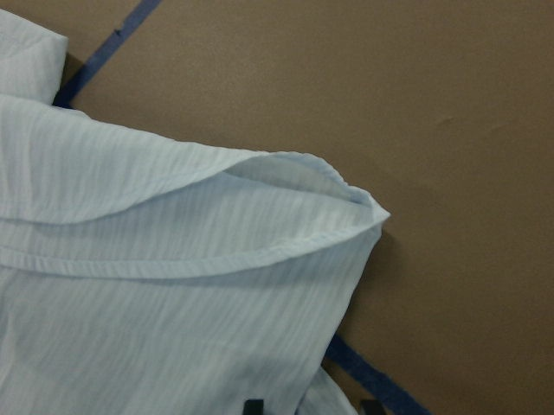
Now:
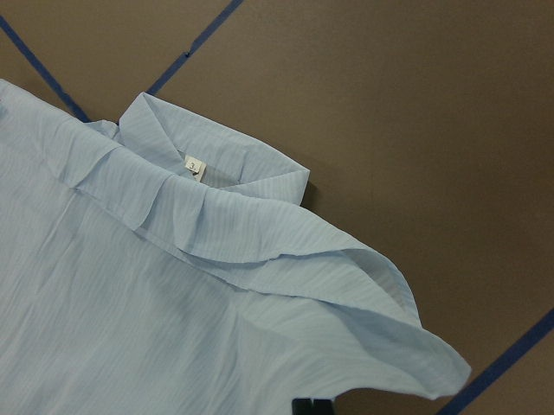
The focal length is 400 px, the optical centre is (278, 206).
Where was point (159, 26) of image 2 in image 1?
out of view
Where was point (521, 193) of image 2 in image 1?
out of view
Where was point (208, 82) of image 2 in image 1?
out of view
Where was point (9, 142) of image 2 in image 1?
out of view
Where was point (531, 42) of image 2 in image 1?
out of view
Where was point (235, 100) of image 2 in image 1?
out of view
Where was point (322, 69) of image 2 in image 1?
out of view
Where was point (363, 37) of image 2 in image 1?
out of view
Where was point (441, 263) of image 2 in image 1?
out of view
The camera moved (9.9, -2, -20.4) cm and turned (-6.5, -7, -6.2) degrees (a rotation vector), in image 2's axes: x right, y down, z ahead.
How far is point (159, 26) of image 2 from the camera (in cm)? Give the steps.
In image 1: out of view, so can't triangulate
Depth by eye ≈ 42.4 cm
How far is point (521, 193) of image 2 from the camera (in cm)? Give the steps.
In image 1: out of view, so can't triangulate
Depth by eye ≈ 31.4 cm
